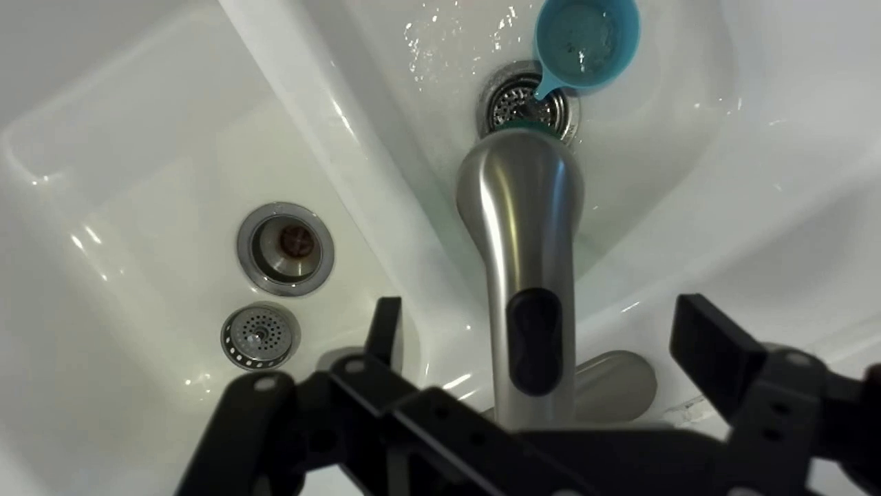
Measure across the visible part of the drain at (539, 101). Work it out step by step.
Real size ≈ 10.9 cm
Edges: (479, 97), (579, 104)
Apparent size = √((579 - 479)² + (104 - 97)²) = 100 px
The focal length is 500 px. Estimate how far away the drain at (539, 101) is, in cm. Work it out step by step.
Depth = focal length · real size / apparent size = 500 · 10.9 / 100 = 54.5 cm
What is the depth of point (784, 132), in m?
0.457
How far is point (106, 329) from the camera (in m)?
0.581
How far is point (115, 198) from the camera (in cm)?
56.7
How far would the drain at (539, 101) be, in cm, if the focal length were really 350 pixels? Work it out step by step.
Depth = focal length · real size / apparent size = 350 · 10.9 / 100 = 38.1 cm
